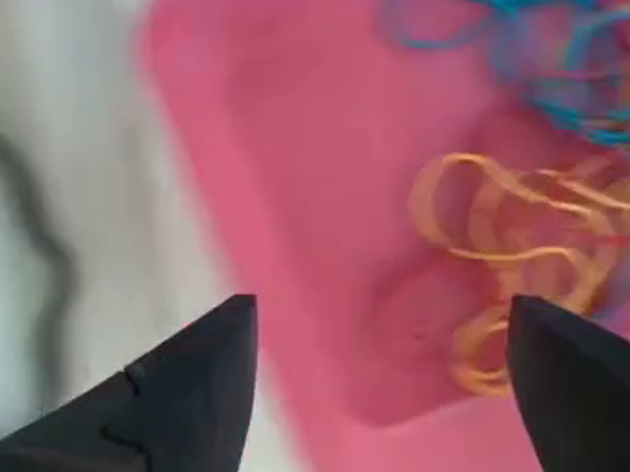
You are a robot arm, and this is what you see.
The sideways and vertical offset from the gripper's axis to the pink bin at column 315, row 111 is 1.9cm left and 1.3cm up.
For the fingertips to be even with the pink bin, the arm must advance 14.7cm.
